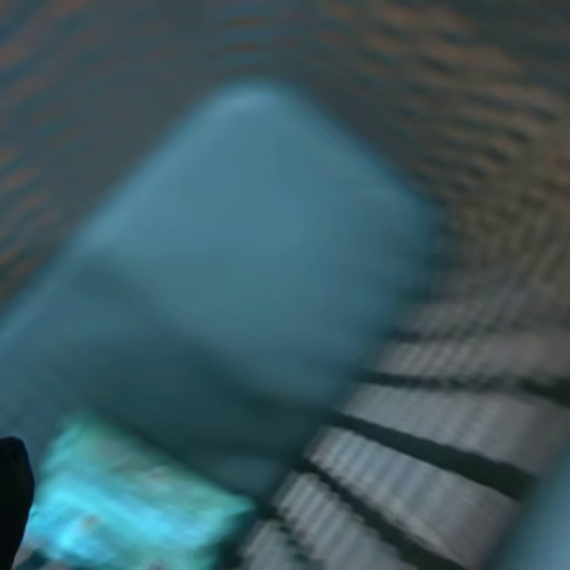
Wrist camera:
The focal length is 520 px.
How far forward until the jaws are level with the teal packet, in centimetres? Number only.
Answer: 16.0
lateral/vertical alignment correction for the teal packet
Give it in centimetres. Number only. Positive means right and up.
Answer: (-10.9, -20.2)
